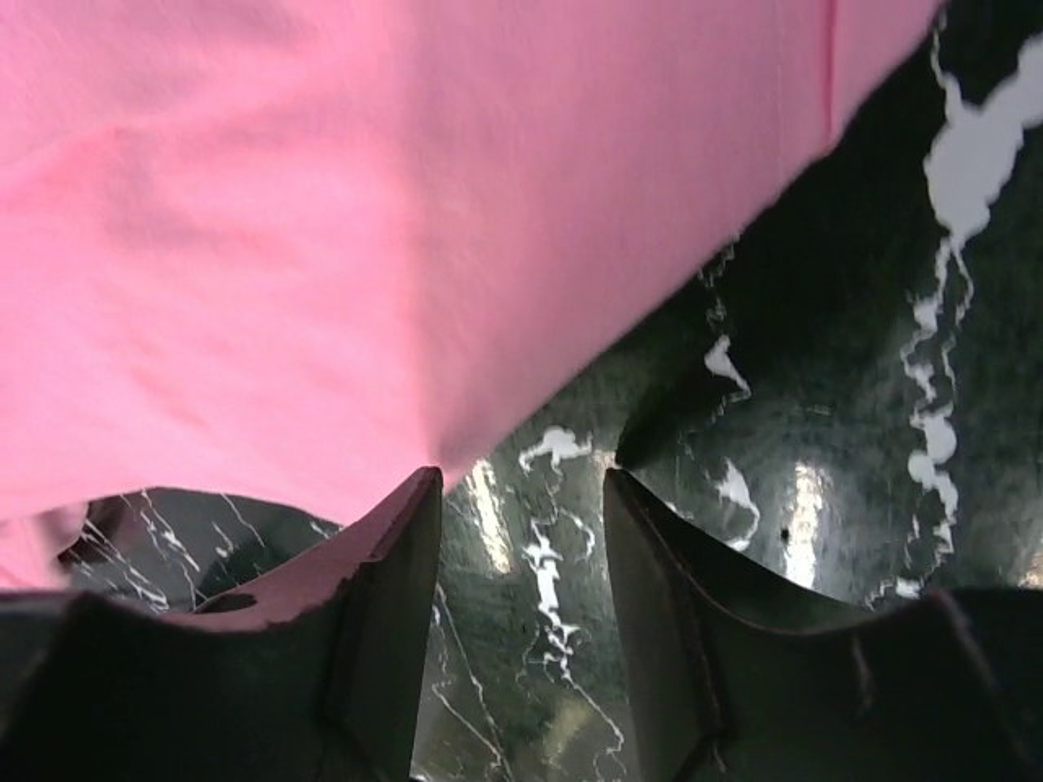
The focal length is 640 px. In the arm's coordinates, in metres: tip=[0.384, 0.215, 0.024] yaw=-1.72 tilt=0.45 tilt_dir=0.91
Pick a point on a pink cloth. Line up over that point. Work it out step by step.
Pink cloth: pixel (316, 237)
Where the gripper would land: (540, 447)
Offset right in the picture ≈ -0.044 m
Offset up in the picture ≈ 0.054 m
Picture right, in the arm's axes = (cos(yaw), sin(yaw)) = (cos(-1.72), sin(-1.72)) = (-0.149, -0.989)
Picture up, in the arm's axes = (-sin(yaw), cos(yaw)) = (0.989, -0.149)
Move = offset right × picture right + offset up × picture up = -0.044 × (-0.149, -0.989) + 0.054 × (0.989, -0.149) = (0.060, 0.035) m
Goal = tip + move = (0.384, 0.215) + (0.060, 0.035) = (0.444, 0.250) m
Length of the move = √(0.060² + 0.035²) = 0.069 m
Already lined up (within 0.02 m)? 0.069 ≥ 0.02, so no
